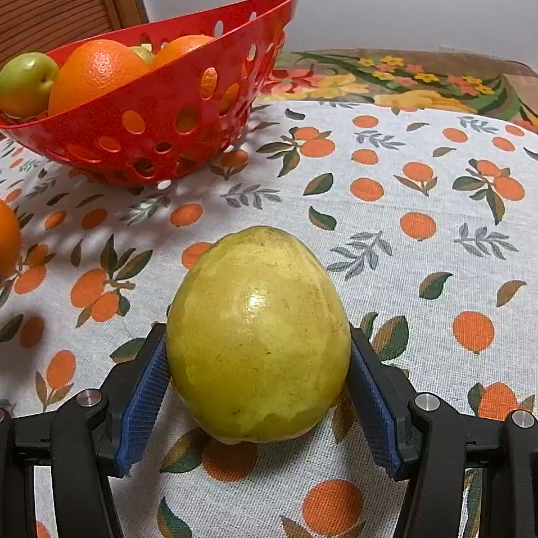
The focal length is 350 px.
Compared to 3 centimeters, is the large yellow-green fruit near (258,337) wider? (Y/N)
Y.
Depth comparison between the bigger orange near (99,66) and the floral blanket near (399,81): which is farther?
The floral blanket.
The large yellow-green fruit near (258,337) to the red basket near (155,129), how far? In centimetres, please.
13 centimeters.
